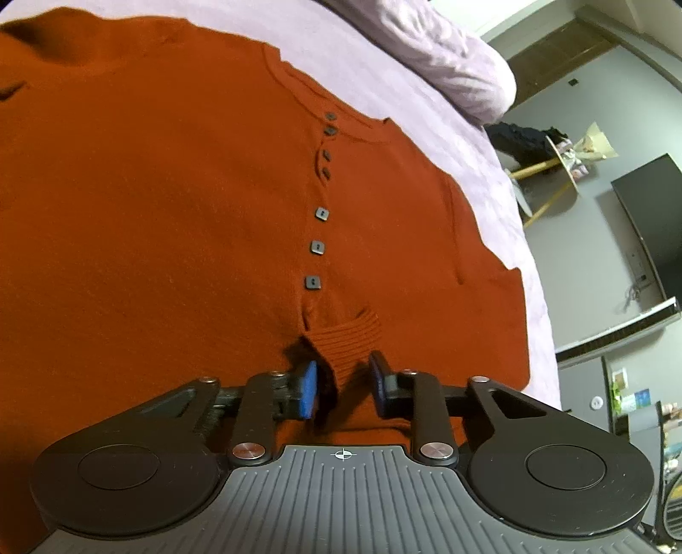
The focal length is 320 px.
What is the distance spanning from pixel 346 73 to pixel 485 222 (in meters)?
0.314

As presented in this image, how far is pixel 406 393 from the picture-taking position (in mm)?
105

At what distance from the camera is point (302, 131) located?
254mm

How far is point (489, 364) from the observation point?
0.921 ft

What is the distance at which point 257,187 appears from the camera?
0.197 m

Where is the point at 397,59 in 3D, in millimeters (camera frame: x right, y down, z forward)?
(129, -524, 613)

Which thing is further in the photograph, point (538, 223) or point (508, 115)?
point (508, 115)

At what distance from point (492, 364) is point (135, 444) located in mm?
304

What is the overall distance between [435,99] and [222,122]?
2.039 ft

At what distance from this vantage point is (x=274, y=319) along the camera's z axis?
6.63 inches

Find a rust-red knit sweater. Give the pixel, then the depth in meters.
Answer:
[179, 222], 0.151 meters

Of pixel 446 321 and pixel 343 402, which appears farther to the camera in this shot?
pixel 446 321

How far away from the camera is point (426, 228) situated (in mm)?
320

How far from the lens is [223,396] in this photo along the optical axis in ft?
0.296

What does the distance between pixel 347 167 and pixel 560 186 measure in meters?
2.267

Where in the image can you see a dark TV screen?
(652, 222)

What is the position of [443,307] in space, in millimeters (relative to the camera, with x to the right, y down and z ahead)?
(90, 24, 276)

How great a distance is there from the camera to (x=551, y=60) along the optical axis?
2.175 m

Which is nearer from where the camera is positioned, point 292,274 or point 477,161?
point 292,274
